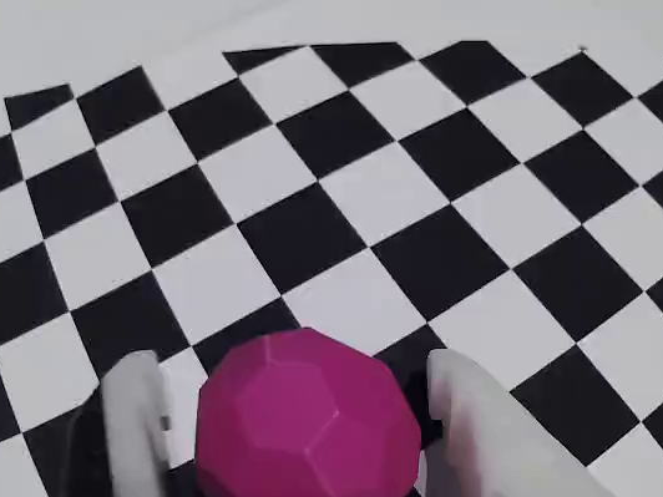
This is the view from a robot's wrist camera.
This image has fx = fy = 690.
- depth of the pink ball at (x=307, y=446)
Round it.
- It's about 0.08 m away.
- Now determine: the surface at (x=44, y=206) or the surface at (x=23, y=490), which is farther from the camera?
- The surface at (x=44, y=206) is more distant.
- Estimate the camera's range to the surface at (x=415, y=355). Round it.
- About 0.12 m from the camera.
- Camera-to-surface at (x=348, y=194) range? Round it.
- The camera is 0.14 m from the surface at (x=348, y=194).
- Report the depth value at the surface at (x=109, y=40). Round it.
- Approximately 0.18 m.
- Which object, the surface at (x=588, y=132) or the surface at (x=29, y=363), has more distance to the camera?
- The surface at (x=588, y=132) is farther.
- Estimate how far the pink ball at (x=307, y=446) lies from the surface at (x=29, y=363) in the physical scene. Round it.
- Straight line: 0.07 m.
